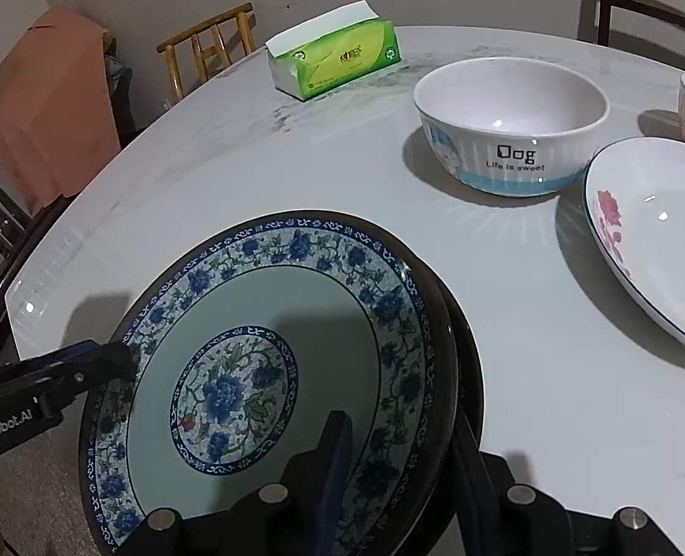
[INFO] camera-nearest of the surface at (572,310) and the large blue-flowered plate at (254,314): The surface at (572,310).
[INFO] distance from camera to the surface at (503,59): 212 mm.
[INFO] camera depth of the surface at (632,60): 320 mm.
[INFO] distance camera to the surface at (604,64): 317 mm.
